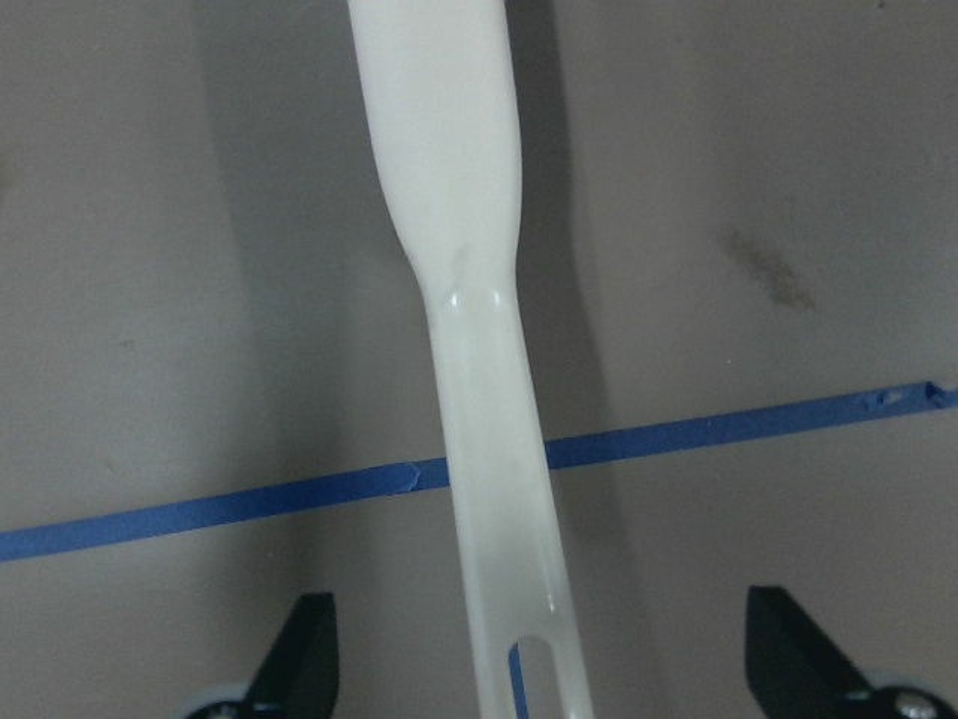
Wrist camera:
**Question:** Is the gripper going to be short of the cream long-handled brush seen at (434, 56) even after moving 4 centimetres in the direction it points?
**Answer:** nope

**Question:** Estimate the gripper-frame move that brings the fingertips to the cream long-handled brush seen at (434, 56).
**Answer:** 2.4 centimetres left; 13.0 centimetres up; 2.2 centimetres forward

